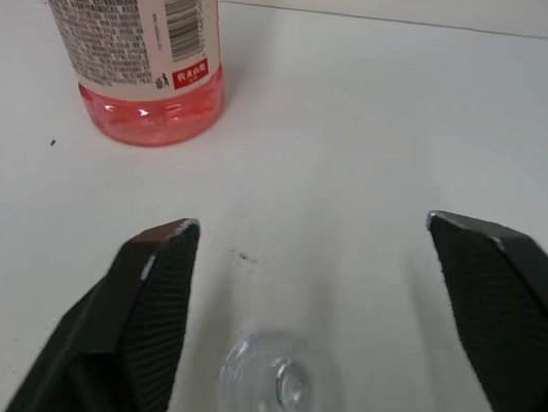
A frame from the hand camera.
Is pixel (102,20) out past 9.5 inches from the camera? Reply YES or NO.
NO

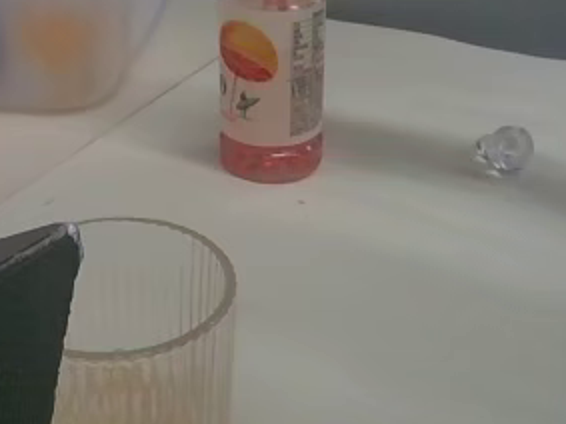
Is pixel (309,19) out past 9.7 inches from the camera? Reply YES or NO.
YES

